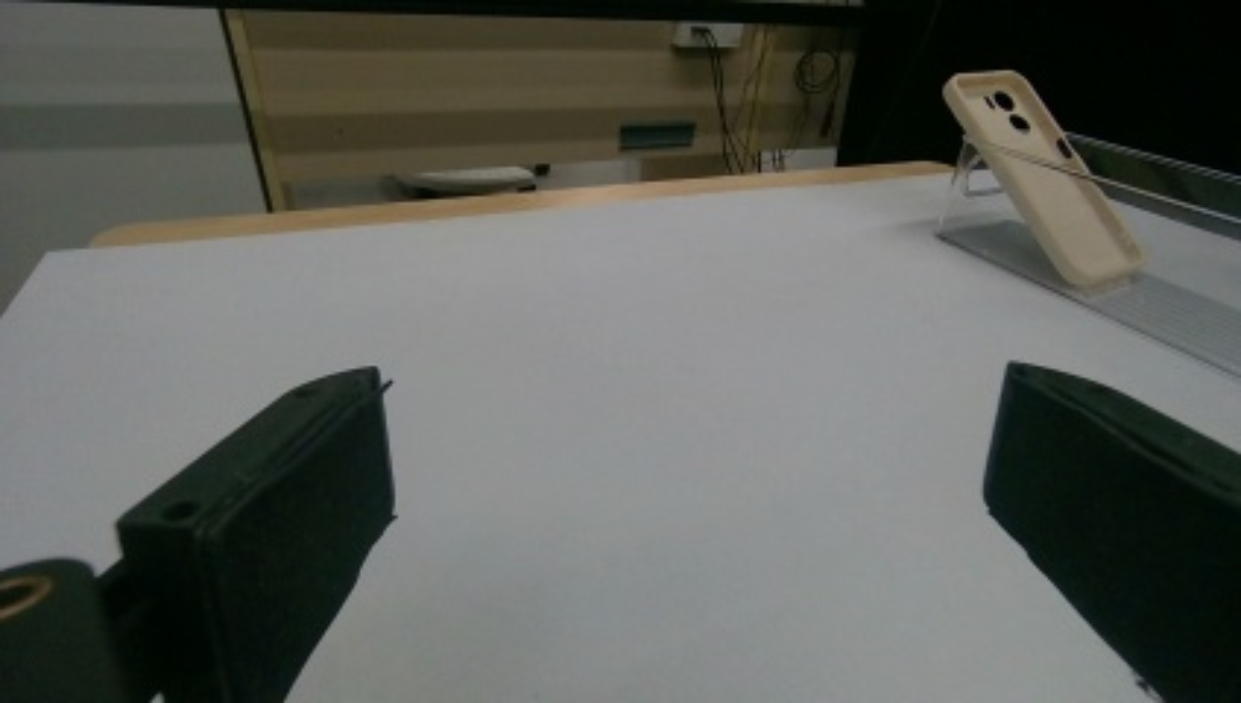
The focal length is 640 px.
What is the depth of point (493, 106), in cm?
142.3
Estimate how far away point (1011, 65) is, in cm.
121.5
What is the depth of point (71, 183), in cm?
115.3
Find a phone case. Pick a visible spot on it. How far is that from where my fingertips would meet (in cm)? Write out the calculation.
Where the fingertips would meet: at (675, 393), depth ≈ 11.4 cm
Phone case: at (993, 101), depth ≈ 47.9 cm
Forward = object depth - fingertip depth = 47.9 - 11.4 = 36.5 cm
Right of the fingertips ≈ 27.3 cm
Down from the fingertips ≈ -19.8 cm
Distance = √(forward² + right² + down²) = √(36.5² + 27.3² + (-19.8)²) = 49.7 cm
